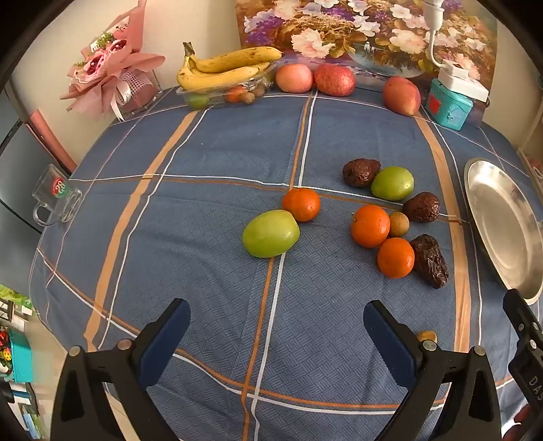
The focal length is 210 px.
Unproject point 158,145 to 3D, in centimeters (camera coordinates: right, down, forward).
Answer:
(-20.5, -16.5, 30.0)

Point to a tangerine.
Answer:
(301, 204)

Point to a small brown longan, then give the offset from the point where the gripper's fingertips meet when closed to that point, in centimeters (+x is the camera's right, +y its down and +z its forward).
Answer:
(399, 224), offset (11.7, -4.8, 4.1)

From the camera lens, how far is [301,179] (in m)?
0.225

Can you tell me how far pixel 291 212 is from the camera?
0.187 meters

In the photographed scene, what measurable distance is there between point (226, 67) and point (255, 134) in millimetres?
181

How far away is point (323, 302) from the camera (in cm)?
16.7

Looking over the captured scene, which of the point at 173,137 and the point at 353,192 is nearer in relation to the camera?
the point at 353,192

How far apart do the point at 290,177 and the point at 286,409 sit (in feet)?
0.759

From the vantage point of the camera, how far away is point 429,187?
20.2cm

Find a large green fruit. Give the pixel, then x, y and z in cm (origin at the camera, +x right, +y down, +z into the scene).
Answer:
[270, 233], at (-0.3, -0.4, 16.7)

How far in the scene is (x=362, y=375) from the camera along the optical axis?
134 mm

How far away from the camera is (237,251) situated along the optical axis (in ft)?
0.643

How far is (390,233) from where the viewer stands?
0.176 metres

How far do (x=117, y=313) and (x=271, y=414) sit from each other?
0.196 meters

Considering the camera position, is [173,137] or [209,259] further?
[173,137]

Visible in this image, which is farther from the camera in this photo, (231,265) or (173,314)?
(231,265)

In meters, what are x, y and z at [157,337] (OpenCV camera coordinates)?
(-0.047, 0.040, 0.068)

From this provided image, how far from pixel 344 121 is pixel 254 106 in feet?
0.513

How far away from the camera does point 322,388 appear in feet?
0.440

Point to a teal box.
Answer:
(448, 103)

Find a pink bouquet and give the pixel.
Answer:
(109,73)
